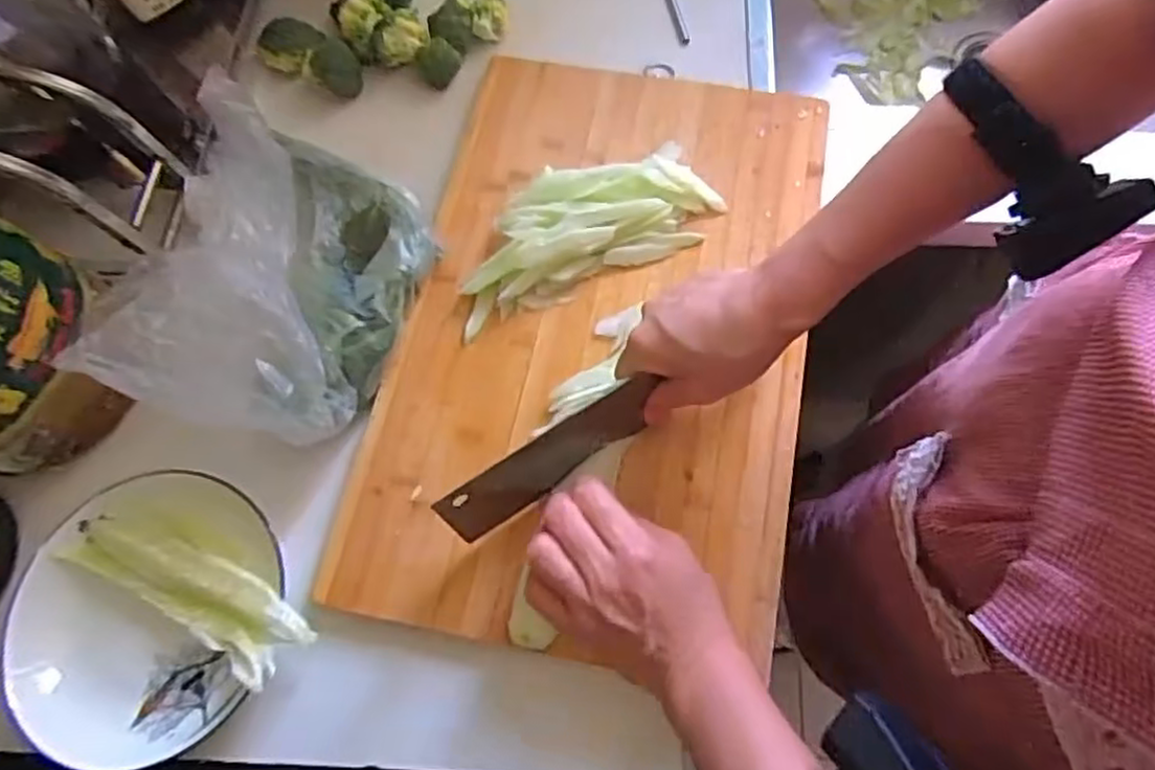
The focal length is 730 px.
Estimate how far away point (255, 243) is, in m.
0.494
